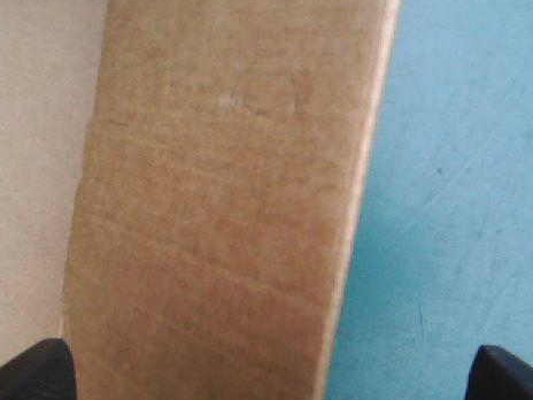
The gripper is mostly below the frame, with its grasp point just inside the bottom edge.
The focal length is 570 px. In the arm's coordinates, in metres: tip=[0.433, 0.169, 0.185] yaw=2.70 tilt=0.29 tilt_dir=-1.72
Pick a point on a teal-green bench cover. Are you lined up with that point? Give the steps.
Teal-green bench cover: at (496, 169)
Spot straight below the gripper: (289, 297)
Error right in the picture ≈ 0.074 m
Error up in the picture ≈ 0.051 m
Picture right, in the arm's axes = (cos(yaw), sin(yaw)) = (cos(2.70), sin(2.70)) = (-0.904, 0.427)
Picture up, in the arm's axes = (-sin(yaw), cos(yaw)) = (-0.427, -0.904)
Move = error right × picture right + error up × picture up = 0.074 × (-0.904, 0.427) + 0.051 × (-0.427, -0.904) = (-0.089, -0.015) m
New position = tip + move = (0.433, 0.169) + (-0.089, -0.015) = (0.344, 0.154) m
Distance to move = √((-0.089)² + (-0.015)²) = 0.090 m
Lined up (within 0.02 m)? 0.090 ≥ 0.02, so no
